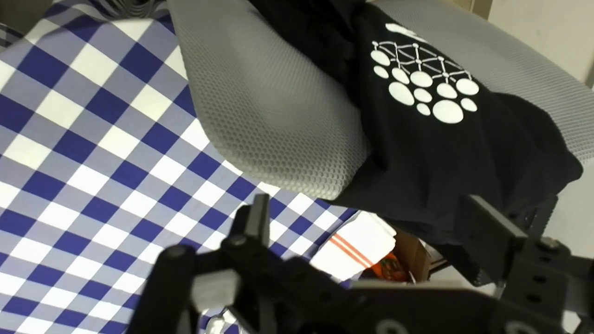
Prompt: Please report the distance between the lens and the point at (577, 160).
Response: The camera is 31.0 cm from the point at (577, 160).

Prompt: how far between the point at (427, 118) and the point at (250, 185)
Response: roughly 42.9 cm

Prompt: For the log: distance between the point at (213, 274) and the point at (577, 160)?
Response: Roughly 34.8 cm in a straight line.

Prompt: The point at (256, 59) or the point at (250, 185), which one's closer?
Response: The point at (256, 59) sits closer.

